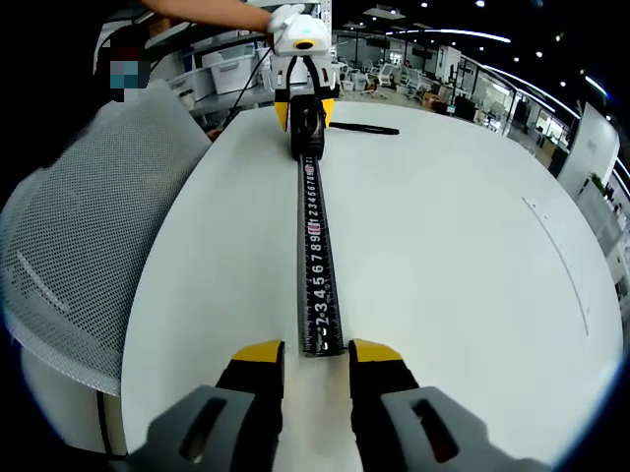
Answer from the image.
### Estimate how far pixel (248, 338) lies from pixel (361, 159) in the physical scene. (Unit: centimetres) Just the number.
26.1

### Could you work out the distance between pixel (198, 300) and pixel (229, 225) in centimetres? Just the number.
8.3

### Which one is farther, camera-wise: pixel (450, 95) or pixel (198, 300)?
pixel (450, 95)

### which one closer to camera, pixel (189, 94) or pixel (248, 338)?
pixel (248, 338)

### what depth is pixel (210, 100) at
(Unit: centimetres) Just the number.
90.7

